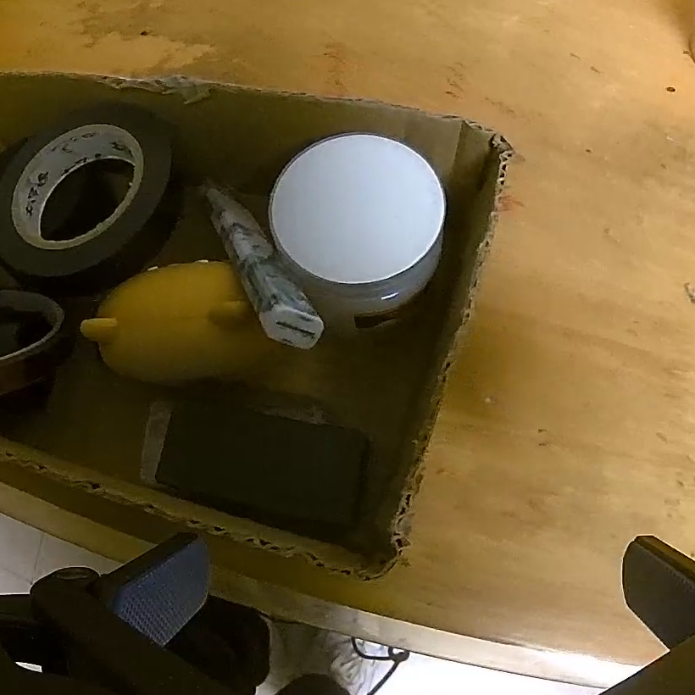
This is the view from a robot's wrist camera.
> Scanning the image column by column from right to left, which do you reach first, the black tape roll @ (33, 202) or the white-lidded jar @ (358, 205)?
the white-lidded jar
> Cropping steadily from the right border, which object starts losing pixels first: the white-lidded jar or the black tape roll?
the white-lidded jar
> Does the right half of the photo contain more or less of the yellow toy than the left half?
less
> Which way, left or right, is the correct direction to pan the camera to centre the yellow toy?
left
